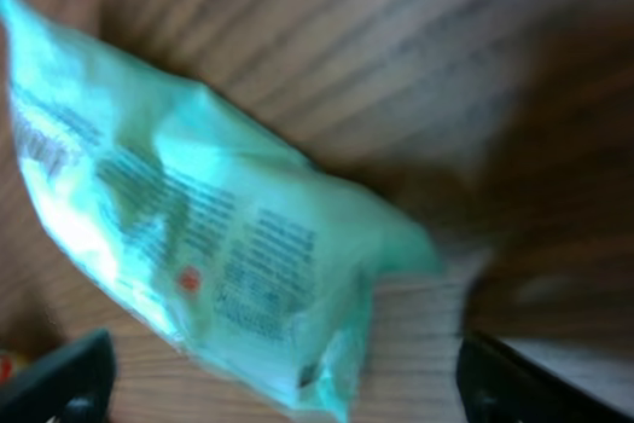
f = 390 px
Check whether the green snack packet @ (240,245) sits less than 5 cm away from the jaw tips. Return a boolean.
true
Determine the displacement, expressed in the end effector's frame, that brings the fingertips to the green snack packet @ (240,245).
1.0 cm to the left / 2.3 cm up / 1.1 cm forward
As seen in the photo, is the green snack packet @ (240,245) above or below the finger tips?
above
